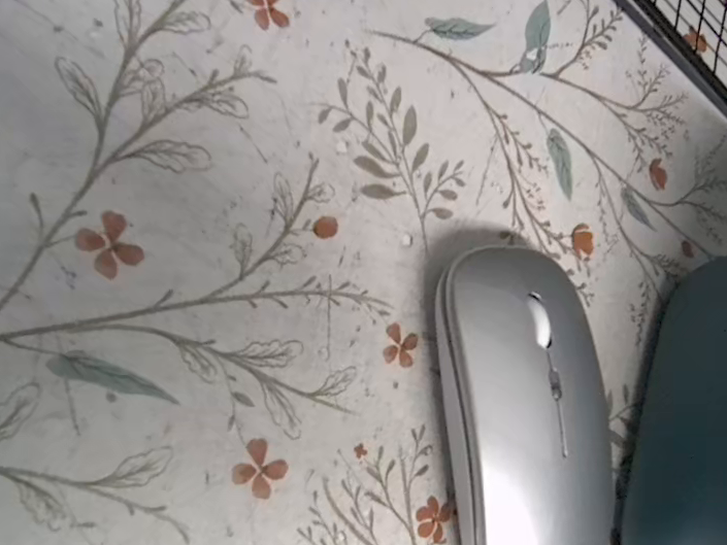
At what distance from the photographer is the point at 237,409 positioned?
17.4cm

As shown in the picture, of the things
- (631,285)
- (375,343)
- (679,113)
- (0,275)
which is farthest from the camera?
(679,113)

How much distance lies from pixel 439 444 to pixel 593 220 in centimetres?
10.2

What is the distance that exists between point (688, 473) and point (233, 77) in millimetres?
177

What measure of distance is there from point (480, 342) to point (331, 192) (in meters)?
0.057

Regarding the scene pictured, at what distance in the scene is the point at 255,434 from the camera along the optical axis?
0.575 ft

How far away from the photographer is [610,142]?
0.267 meters

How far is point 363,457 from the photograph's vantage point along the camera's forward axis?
0.191 meters

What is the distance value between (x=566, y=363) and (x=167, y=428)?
0.117m

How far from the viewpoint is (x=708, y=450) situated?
0.697 feet

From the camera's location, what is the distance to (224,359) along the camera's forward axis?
17.5cm

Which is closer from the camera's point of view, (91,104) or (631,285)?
(91,104)

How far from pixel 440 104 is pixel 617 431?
0.412 ft

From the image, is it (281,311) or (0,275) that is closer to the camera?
(0,275)

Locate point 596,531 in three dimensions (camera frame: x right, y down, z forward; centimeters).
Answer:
(7.3, 7.6, 20.6)

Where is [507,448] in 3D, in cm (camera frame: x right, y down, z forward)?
(4.1, 4.7, 19.0)

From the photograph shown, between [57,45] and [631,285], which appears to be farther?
[631,285]

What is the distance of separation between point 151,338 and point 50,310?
0.023m

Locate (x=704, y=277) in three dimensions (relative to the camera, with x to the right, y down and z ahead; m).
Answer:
(0.125, 0.003, 0.254)

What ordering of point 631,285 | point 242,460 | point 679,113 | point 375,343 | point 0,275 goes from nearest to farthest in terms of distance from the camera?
point 0,275, point 242,460, point 375,343, point 631,285, point 679,113

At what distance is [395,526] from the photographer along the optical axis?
0.193 m

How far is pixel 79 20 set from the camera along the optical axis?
17.2cm

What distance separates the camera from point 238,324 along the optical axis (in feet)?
0.586
